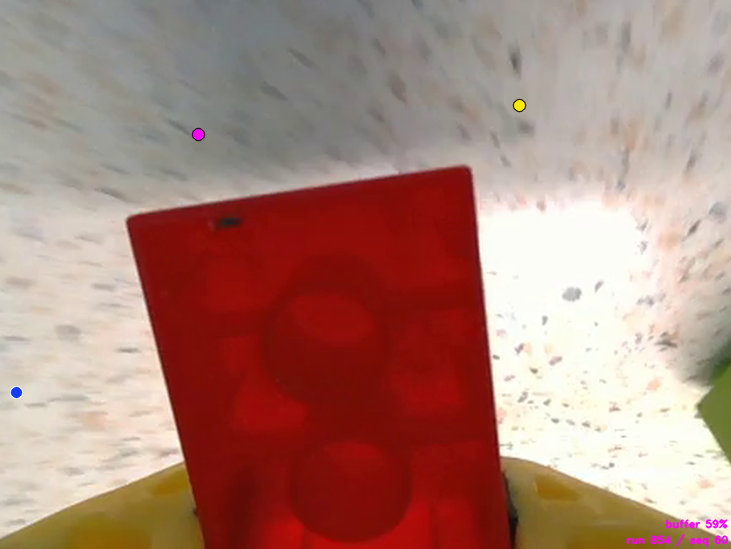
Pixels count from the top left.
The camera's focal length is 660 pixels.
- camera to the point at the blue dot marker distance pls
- About 5.8 inches.
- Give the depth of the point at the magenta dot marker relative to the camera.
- Around 4.5 inches.
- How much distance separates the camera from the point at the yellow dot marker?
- Approximately 4.4 inches.
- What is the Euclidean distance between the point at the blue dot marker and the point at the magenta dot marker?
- Around 3.0 inches.
